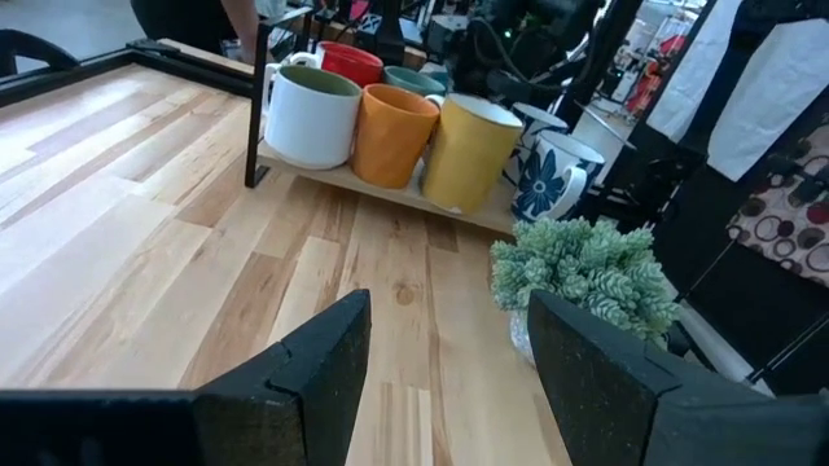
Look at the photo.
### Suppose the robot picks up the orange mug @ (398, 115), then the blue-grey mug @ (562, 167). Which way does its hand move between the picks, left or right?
right

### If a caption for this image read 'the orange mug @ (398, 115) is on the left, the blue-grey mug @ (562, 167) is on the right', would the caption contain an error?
no

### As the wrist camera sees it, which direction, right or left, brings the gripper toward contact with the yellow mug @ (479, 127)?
right

